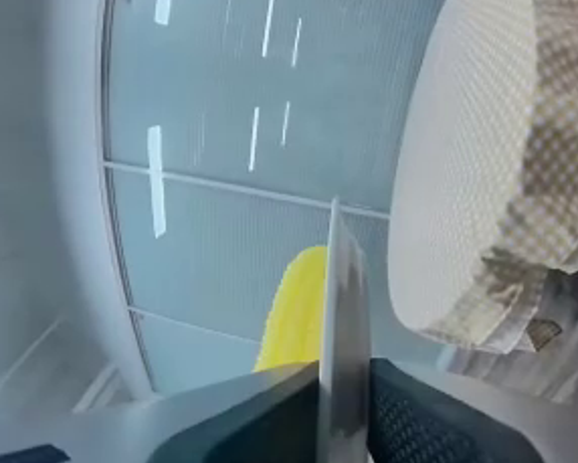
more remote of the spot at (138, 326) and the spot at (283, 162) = spot at (138, 326)
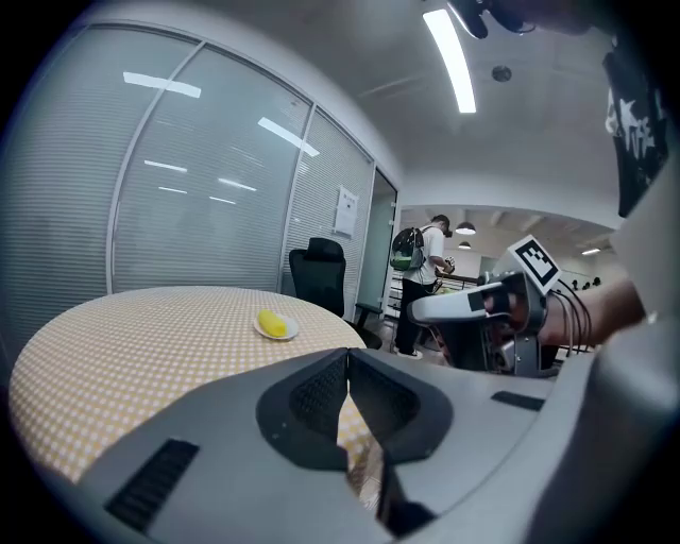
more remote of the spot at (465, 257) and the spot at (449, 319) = spot at (465, 257)
